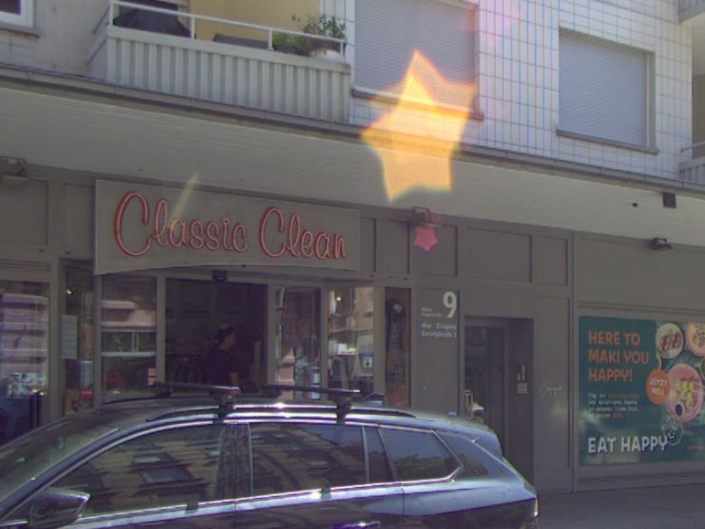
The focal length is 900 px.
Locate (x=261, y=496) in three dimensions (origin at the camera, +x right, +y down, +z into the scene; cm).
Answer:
(-44, 109, 432)

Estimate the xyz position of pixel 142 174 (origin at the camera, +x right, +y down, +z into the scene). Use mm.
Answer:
(-2127, -851, 9390)

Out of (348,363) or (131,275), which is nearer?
(131,275)

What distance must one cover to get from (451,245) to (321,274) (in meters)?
1.68

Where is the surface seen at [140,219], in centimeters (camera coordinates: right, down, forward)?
(-212, -42, 921)

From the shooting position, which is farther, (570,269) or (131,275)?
(570,269)

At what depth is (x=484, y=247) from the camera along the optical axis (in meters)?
11.4

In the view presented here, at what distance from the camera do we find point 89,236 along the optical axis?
9.12 metres

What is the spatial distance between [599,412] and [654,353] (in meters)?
1.30

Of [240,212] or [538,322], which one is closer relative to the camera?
[240,212]

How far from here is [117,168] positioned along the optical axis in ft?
30.4

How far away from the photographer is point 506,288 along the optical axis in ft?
37.9

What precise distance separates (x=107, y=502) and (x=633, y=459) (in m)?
9.98

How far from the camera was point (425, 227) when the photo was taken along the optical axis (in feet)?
36.0

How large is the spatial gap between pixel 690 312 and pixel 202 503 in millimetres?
10591

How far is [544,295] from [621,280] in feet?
4.60

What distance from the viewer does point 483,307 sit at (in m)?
11.3

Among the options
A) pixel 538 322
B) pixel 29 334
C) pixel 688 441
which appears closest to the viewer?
pixel 29 334

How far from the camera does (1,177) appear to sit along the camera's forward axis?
28.9ft

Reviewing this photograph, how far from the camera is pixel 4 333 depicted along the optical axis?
351 inches

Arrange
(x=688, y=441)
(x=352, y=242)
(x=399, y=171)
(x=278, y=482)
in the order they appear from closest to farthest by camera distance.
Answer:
1. (x=278, y=482)
2. (x=399, y=171)
3. (x=352, y=242)
4. (x=688, y=441)

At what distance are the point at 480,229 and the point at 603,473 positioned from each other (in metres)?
3.69

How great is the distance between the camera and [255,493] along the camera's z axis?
436 cm
